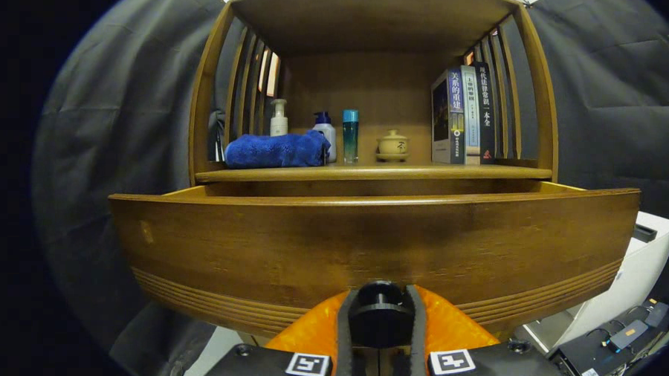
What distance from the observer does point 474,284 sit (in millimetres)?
145

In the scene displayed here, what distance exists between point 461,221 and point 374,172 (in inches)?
6.56

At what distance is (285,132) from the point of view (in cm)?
60.9

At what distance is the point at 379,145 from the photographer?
0.59 m

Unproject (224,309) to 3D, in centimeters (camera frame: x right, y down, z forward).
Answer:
(-10.1, 11.6, 17.0)

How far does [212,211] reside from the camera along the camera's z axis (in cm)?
16.5

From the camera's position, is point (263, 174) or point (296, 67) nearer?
point (263, 174)

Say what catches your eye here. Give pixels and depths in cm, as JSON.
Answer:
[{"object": "folded blue towel", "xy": [277, 150], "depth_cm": 38.6}, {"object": "small lidded ceramic jar", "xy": [392, 145], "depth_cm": 56.6}, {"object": "wooden cabinet", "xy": [376, 13], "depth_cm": 39.5}, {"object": "countertop", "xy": [376, 174], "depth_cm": 29.8}, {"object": "teal bottle", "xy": [351, 135], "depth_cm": 59.0}, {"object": "drawer", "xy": [376, 250], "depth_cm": 15.1}]

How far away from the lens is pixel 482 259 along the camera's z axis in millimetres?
142

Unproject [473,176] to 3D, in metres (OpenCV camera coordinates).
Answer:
(0.176, -0.018, 0.276)

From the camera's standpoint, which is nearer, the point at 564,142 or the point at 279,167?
the point at 279,167

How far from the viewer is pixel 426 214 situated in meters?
0.14

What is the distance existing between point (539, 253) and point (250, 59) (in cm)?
63.1

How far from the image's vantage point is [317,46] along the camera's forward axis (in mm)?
589

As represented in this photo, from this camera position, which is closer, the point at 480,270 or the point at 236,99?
the point at 480,270

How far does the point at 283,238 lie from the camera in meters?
0.16

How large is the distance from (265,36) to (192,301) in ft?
2.14

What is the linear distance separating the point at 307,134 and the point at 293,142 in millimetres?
32
